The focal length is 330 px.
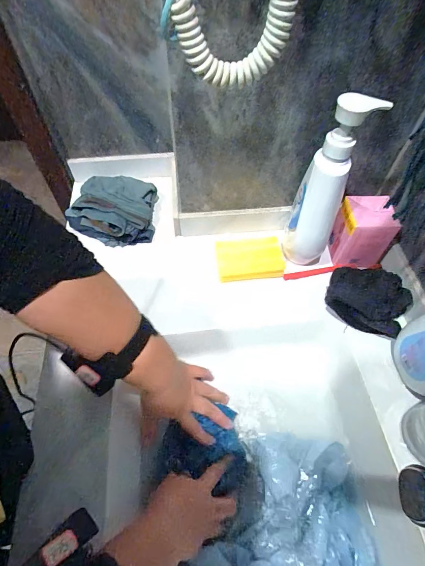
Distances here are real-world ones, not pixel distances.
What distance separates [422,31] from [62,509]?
65.3 centimetres

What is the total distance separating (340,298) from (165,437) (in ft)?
1.055

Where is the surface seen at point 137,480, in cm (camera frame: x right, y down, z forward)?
(-8.9, 23.5, 39.1)

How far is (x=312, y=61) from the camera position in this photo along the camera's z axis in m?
0.375

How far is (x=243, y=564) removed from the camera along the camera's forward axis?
399mm

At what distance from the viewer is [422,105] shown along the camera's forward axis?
0.435 meters

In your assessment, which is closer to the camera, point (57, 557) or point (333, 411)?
point (57, 557)

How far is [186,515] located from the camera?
0.386 metres

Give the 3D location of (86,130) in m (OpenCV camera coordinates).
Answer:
(-0.228, -0.276, 0.594)

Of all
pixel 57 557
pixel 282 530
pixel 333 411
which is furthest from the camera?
pixel 333 411

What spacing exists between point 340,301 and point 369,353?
0.084 meters

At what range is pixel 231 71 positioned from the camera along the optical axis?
33.0cm

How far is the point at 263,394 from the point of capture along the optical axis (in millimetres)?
520

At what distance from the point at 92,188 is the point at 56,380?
0.329 meters

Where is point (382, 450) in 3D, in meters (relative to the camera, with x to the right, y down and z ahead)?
(0.225, 0.222, 0.436)

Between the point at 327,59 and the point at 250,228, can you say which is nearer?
the point at 327,59

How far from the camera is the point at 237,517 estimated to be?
1.417 feet

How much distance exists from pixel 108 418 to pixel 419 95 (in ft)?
1.914

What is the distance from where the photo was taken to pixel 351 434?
0.466 metres

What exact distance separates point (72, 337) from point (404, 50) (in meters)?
0.491

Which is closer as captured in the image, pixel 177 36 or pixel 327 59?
pixel 177 36

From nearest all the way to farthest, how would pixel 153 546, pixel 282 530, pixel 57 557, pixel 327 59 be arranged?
1. pixel 57 557
2. pixel 153 546
3. pixel 327 59
4. pixel 282 530

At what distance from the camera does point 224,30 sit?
347mm
